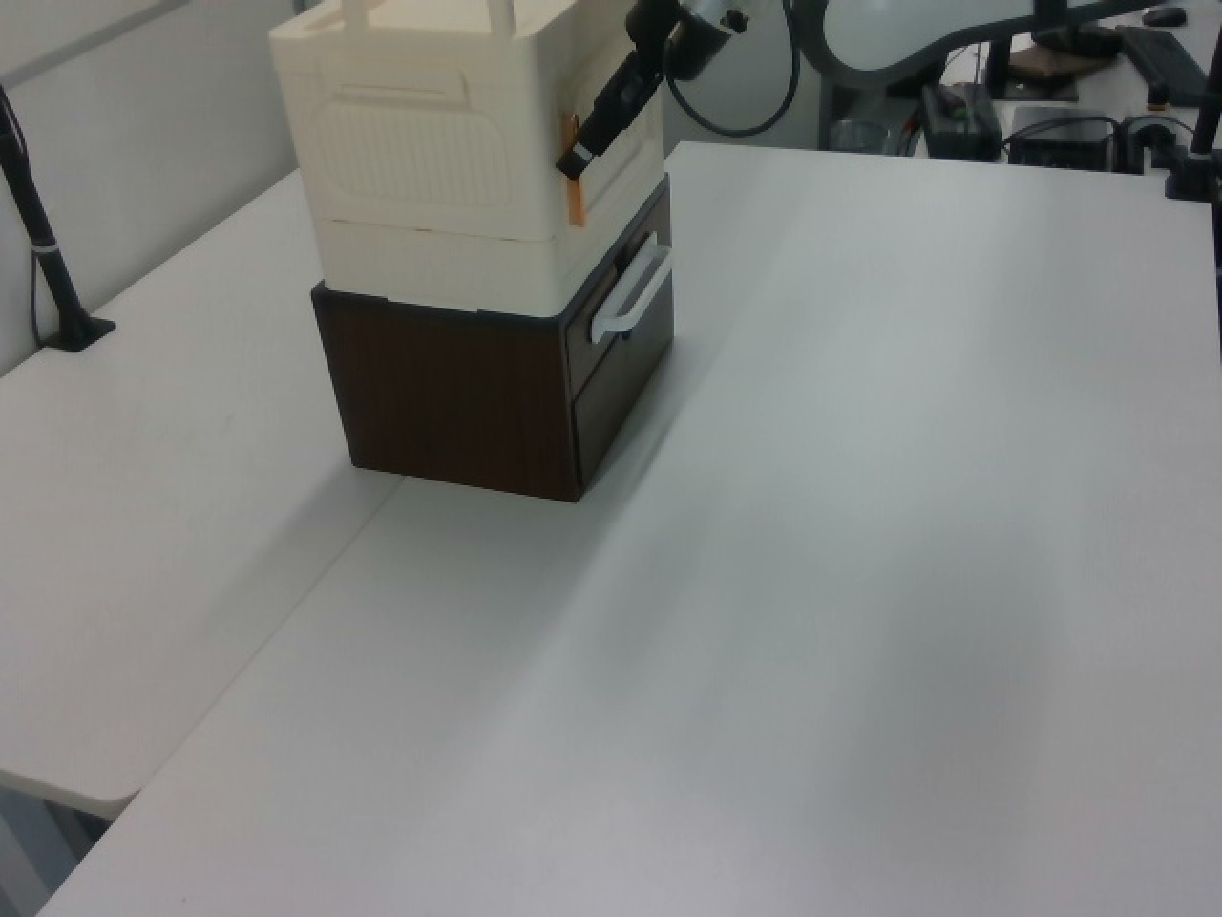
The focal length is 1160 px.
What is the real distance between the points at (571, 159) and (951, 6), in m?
0.334
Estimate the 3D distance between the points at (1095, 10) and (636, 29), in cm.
33.3
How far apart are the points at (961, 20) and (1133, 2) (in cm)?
11.0
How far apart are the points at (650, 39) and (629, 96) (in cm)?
4.6
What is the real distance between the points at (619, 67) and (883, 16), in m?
0.248
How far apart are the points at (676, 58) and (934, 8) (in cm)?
21.7
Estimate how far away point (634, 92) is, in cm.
91.4
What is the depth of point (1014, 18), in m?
0.766
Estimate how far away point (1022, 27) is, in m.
0.770
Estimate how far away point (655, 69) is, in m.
0.914
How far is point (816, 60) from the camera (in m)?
0.808
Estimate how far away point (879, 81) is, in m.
0.805
